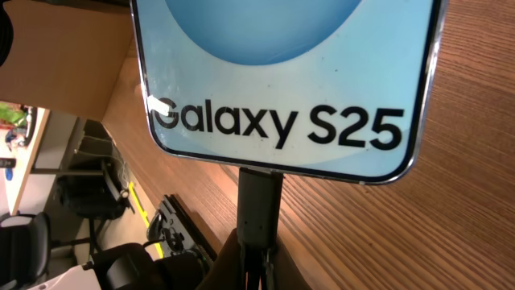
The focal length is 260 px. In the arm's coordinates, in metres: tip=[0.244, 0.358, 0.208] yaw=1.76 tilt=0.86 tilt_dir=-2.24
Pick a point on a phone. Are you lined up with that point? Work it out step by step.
Phone: pixel (286, 80)
Spot straight below the gripper: (383, 210)
Error right in the picture ≈ 0.032 m, after correcting for the viewing angle (in raw pixels, the point is left of the landing spot)
Error up in the picture ≈ 0.041 m
Picture right, in the arm's axes = (cos(yaw), sin(yaw)) = (cos(1.76), sin(1.76)) = (-0.188, 0.982)
Picture up, in the arm's axes = (-sin(yaw), cos(yaw)) = (-0.982, -0.188)
Move = error right × picture right + error up × picture up = 0.032 × (-0.188, 0.982) + 0.041 × (-0.982, -0.188) = (-0.046, 0.024) m
Target = tip + move = (0.244, 0.358) + (-0.046, 0.024) = (0.198, 0.382) m
Distance to move = √((-0.046)² + 0.024²) = 0.052 m
Lined up (within 0.02 m)? 0.052 ≥ 0.02, so no
